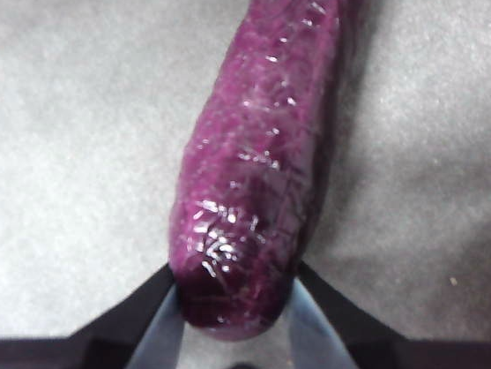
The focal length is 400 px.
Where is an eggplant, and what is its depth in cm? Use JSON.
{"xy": [256, 161], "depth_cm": 10.2}
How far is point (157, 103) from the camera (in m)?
0.147
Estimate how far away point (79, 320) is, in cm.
14.3
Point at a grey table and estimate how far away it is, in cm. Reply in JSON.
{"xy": [55, 134], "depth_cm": 15.0}
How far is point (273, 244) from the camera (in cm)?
10.1
